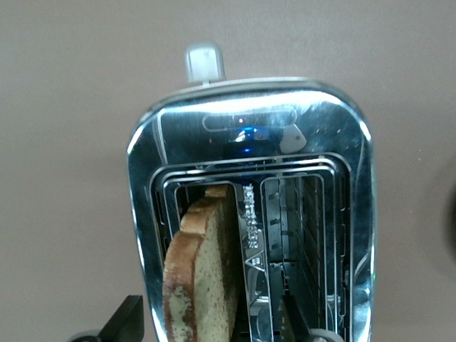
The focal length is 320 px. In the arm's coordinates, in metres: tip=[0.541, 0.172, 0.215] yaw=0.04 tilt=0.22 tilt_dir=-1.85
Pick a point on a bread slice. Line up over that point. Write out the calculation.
Bread slice: at (202, 272)
Going straight down, the gripper lands at: (218, 272)
Error right in the picture ≈ -0.007 m
Error up in the picture ≈ 0.011 m
Picture right, in the arm's axes = (cos(yaw), sin(yaw)) = (cos(0.04), sin(0.04)) = (0.999, 0.040)
Picture up, in the arm's axes = (-sin(yaw), cos(yaw)) = (-0.040, 0.999)
Move = error right · picture right + error up · picture up = -0.007 · (0.999, 0.040) + 0.011 · (-0.040, 0.999) = (-0.007, 0.011) m
New position = tip + move = (0.541, 0.172) + (-0.007, 0.011) = (0.534, 0.183) m
Distance to move = √((-0.007)² + 0.011²) = 0.013 m
Lined up already (within 0.02 m)? 0.013 < 0.02, so yes
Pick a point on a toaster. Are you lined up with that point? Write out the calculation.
Toaster: at (288, 139)
Going straight down, the gripper lands at: (218, 272)
Error right in the picture ≈ 0.042 m
Error up in the picture ≈ 0.080 m
Picture right, in the arm's axes = (cos(yaw), sin(yaw)) = (cos(0.04), sin(0.04)) = (0.999, 0.040)
Picture up, in the arm's axes = (-sin(yaw), cos(yaw)) = (-0.040, 0.999)
Move = error right · picture right + error up · picture up = 0.042 · (0.999, 0.040) + 0.080 · (-0.040, 0.999) = (0.039, 0.082) m
New position = tip + move = (0.541, 0.172) + (0.039, 0.082) = (0.580, 0.254) m
Distance to move = √(0.039² + 0.082²) = 0.091 m
Lined up (within 0.02 m)? 0.091 ≥ 0.02, so no
